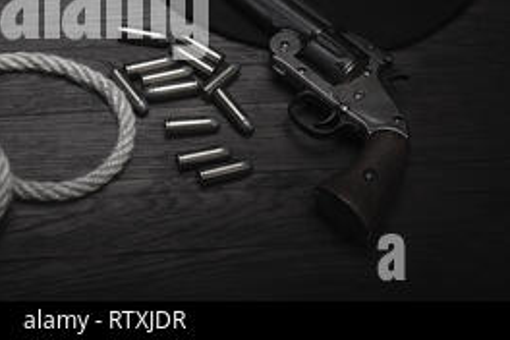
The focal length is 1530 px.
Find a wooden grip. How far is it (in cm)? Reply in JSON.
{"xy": [366, 186], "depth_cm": 107.2}
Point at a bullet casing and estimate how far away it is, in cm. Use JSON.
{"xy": [225, 172], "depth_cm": 111.7}
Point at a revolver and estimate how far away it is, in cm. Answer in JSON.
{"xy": [313, 76], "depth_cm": 113.6}
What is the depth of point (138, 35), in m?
1.18
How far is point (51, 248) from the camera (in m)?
1.09
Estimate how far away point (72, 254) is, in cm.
109.2
